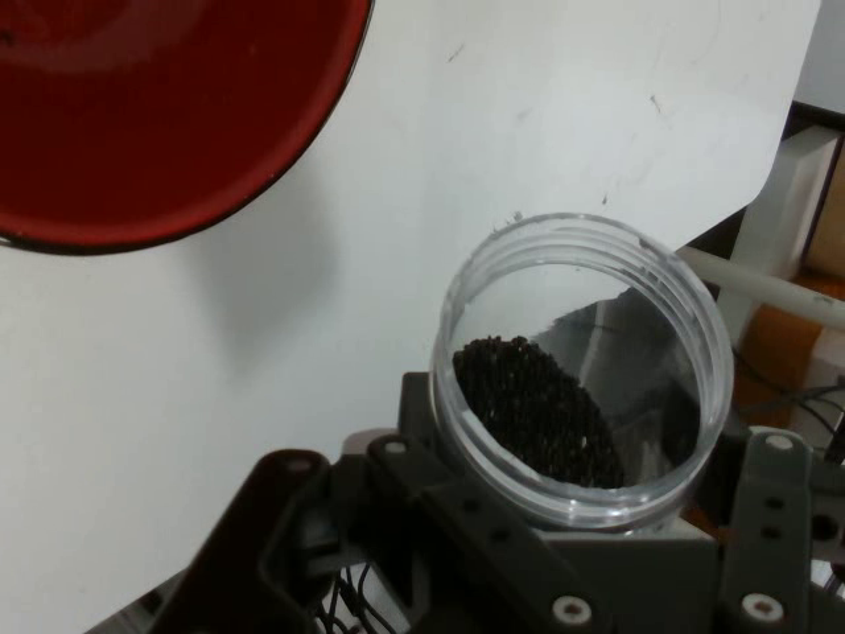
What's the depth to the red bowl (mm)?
233 mm
